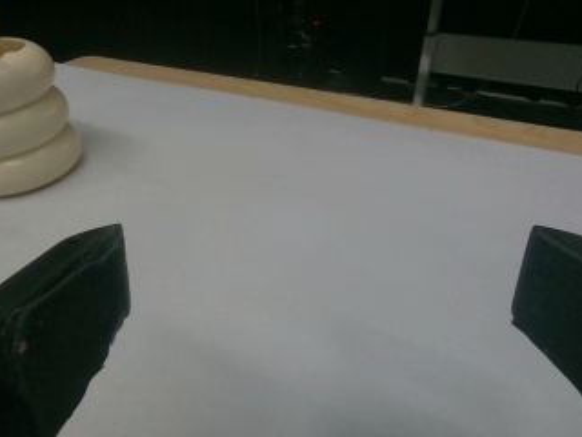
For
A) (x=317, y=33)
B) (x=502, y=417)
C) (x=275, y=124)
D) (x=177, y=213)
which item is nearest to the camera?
(x=502, y=417)

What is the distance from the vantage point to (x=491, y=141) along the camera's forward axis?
1.182ft

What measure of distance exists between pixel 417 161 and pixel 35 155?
305mm

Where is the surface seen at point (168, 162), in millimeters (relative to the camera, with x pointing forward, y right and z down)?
(340, -107, -48)

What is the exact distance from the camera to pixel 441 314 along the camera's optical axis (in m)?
0.21

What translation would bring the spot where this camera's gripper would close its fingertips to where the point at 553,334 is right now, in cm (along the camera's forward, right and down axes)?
(-3.3, 4.7, 1.7)

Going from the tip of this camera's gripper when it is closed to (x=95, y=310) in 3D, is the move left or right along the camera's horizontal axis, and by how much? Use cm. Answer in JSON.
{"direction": "left", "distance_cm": 4.2}

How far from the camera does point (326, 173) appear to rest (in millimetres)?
322

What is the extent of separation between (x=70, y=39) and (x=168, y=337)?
1.19 metres

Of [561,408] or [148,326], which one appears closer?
[561,408]

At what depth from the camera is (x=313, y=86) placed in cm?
200.7

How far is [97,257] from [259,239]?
0.625 ft

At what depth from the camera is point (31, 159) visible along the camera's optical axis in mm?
293

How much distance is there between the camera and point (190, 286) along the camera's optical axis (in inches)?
9.09

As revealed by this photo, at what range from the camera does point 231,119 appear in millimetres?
408

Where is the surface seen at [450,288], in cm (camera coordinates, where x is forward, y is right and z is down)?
(22.8, 9.1, 4.0)

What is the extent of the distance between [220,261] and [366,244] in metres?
0.09

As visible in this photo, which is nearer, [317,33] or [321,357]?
[321,357]

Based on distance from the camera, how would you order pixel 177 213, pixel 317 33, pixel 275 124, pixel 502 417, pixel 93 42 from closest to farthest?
pixel 502 417 < pixel 177 213 < pixel 275 124 < pixel 93 42 < pixel 317 33

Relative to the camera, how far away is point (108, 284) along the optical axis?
0.247 ft

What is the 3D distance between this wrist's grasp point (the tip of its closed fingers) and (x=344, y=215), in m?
0.17

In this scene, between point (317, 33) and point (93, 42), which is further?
point (317, 33)

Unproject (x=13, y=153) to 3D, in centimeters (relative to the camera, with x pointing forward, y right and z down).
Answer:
(28.4, -20.5, -4.8)

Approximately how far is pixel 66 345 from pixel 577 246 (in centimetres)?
9.4

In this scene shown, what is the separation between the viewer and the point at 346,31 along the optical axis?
1.84 meters

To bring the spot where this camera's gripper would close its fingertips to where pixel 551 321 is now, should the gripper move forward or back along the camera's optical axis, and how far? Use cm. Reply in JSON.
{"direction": "back", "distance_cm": 3.3}

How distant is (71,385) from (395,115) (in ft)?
1.43
